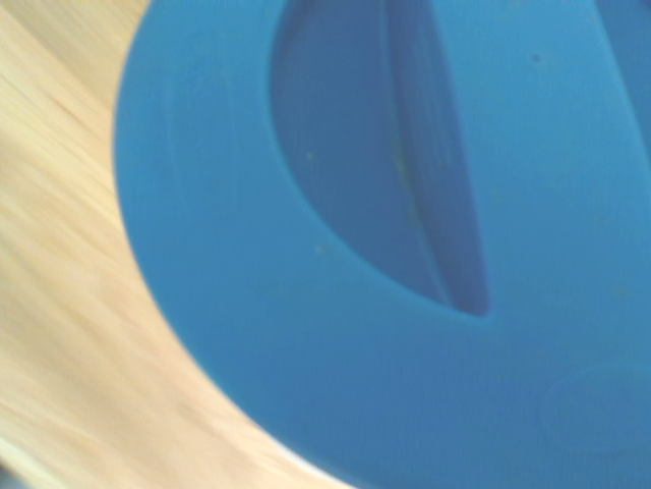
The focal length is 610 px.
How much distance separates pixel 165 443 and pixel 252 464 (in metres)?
0.059

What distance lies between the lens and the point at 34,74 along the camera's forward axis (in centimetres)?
39.2

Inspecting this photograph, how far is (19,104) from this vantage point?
0.391 meters

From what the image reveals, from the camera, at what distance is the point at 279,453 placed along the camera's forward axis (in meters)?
0.417

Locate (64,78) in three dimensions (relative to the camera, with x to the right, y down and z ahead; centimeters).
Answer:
(-16.6, -10.2, 39.6)

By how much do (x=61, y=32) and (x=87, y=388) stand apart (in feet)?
0.746

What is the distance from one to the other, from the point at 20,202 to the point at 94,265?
0.194 ft

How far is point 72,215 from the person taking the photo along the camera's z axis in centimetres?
39.8

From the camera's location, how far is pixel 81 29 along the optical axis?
0.397m

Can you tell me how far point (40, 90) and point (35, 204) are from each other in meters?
0.072

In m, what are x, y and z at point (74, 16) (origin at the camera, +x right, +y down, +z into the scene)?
(-0.160, -0.141, 0.396)

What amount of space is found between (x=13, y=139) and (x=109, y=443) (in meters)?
0.203

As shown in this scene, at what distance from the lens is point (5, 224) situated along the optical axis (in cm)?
39.1

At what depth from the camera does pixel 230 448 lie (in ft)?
1.359

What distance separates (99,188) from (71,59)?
0.273 ft

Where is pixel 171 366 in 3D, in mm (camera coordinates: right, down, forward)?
(-102, 84, 409)

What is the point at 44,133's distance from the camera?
394mm

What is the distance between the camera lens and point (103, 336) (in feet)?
1.317
